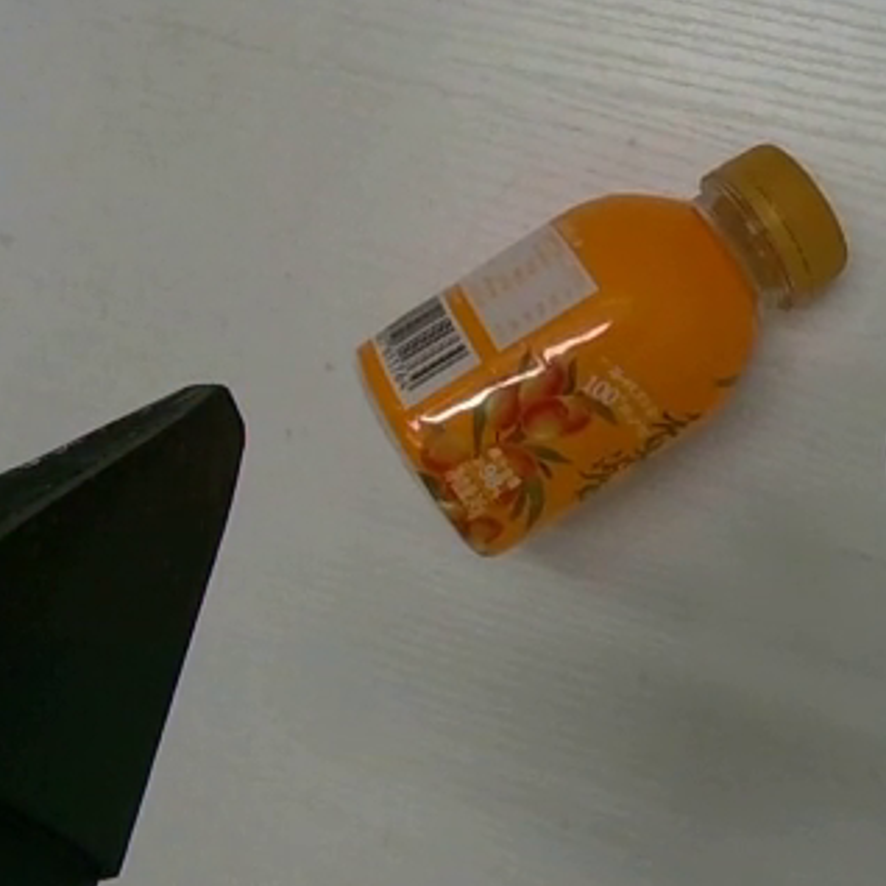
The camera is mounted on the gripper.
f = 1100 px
Q1. Okay, and how long is the orange bottle near [561, 363], in inches?
A1. 5

Q2. Depth to the orange bottle near [561, 363], please. Answer in inches.
A2. 10

Q3. Tell me how wide the orange bottle near [561, 363] is. Answer in inches.
A3. 2

